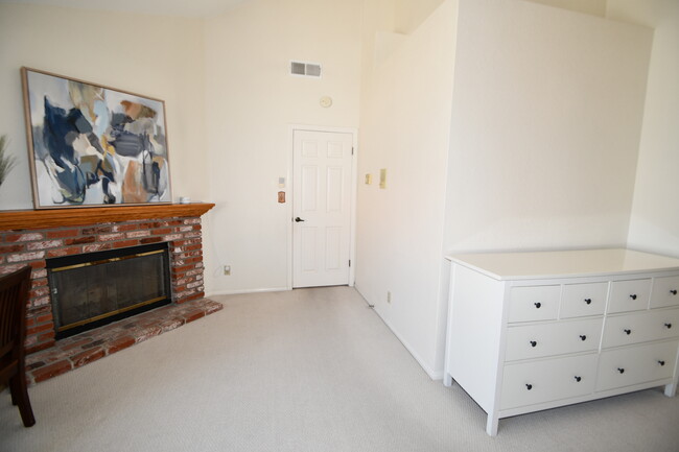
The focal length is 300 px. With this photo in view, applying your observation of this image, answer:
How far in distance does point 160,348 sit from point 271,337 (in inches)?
36.7

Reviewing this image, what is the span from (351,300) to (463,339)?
1946 mm

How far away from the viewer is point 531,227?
2.27m

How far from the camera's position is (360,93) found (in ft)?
12.9

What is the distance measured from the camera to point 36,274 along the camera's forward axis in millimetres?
2318

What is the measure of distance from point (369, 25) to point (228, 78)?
1874 millimetres

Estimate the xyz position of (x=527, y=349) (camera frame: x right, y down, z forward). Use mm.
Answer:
(1075, 707, 1722)

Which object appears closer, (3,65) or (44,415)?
(44,415)

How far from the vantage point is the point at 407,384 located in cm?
218

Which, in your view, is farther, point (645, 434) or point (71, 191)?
point (71, 191)

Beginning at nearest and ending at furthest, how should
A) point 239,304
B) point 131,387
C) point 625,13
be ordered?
point 131,387
point 625,13
point 239,304

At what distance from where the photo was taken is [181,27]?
3.22m

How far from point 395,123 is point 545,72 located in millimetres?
1207

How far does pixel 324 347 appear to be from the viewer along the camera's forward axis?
8.80 ft

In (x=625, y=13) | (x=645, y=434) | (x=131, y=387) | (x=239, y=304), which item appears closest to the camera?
(x=645, y=434)

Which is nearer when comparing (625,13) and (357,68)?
(625,13)

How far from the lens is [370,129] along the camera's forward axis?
3600 millimetres

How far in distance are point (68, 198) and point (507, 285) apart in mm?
3300

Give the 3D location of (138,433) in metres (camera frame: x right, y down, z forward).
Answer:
(-1.14, 1.18, 1.71)

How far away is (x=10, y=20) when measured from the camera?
2209 mm

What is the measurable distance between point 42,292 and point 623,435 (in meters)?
4.07

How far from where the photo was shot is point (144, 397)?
200 cm

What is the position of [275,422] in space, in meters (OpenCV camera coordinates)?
(-0.39, 1.19, 1.82)
